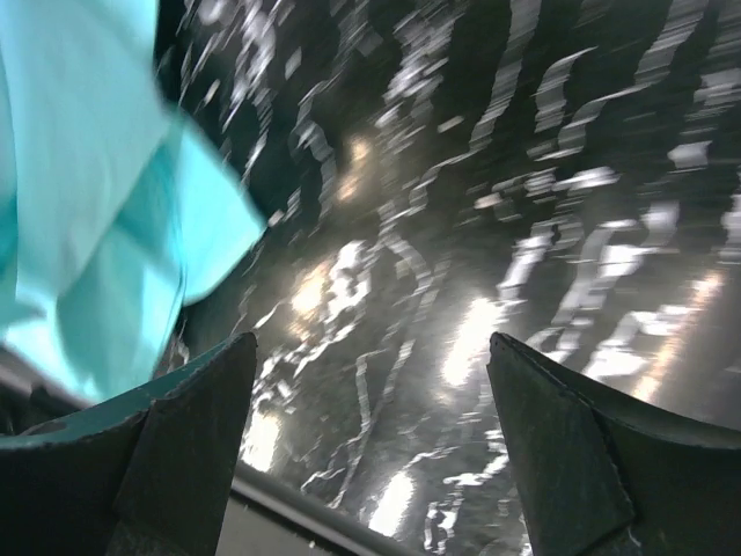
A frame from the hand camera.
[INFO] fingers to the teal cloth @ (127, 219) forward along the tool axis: 14 centimetres.
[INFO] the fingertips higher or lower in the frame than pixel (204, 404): Higher.
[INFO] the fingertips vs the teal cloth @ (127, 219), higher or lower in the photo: Lower.
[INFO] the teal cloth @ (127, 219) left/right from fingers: Left 16 centimetres.
